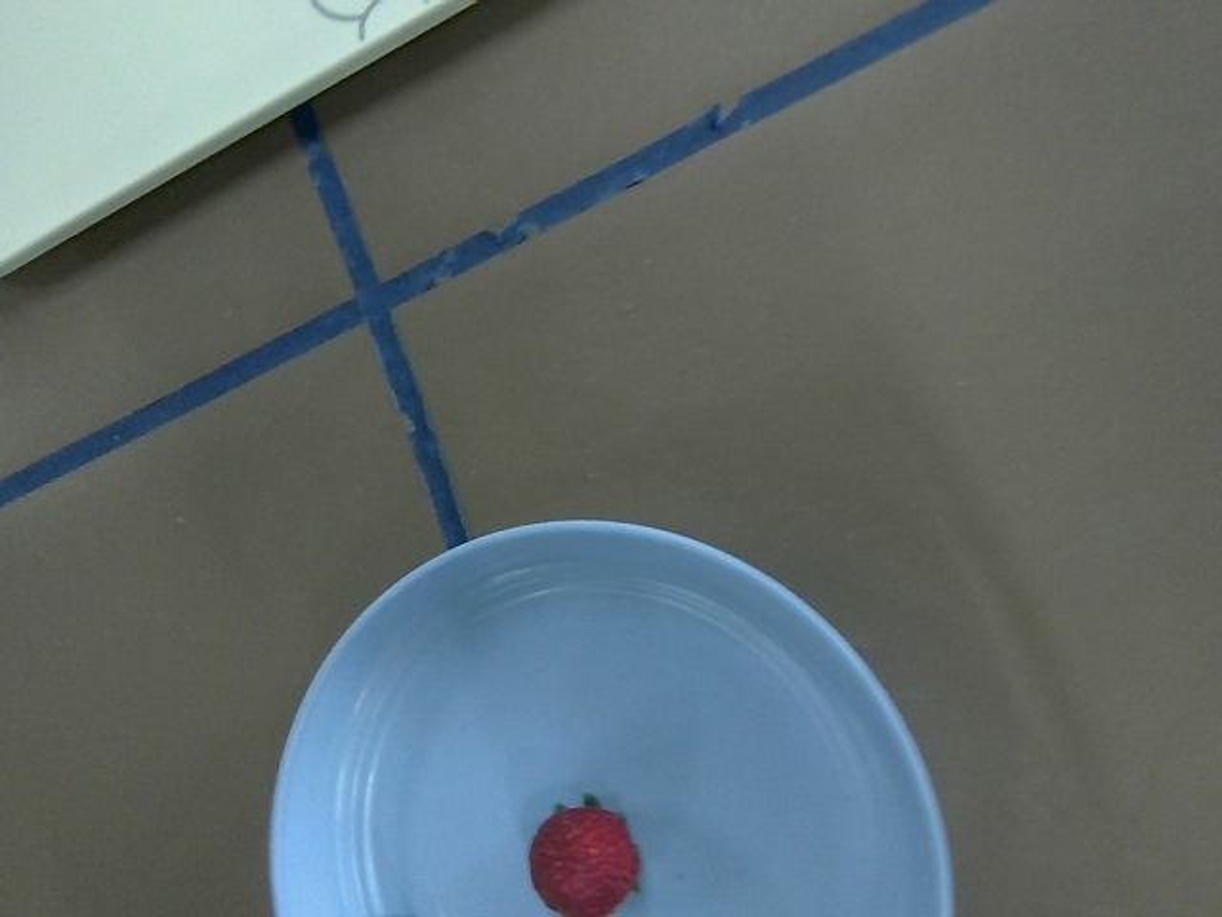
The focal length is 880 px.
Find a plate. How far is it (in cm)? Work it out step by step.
Location: (554, 663)
Edges: (296, 719), (900, 719)
Apparent size = 900 - 296 = 604 px
Actual size ≈ 16.2 cm
Distance = focal length * actual size / apparent size = 880 * 16.2 / 604 = 23.6 cm
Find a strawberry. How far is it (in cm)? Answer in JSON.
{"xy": [583, 851], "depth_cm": 24.0}
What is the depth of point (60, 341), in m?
0.304
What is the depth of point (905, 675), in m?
0.231
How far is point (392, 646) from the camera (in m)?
0.249
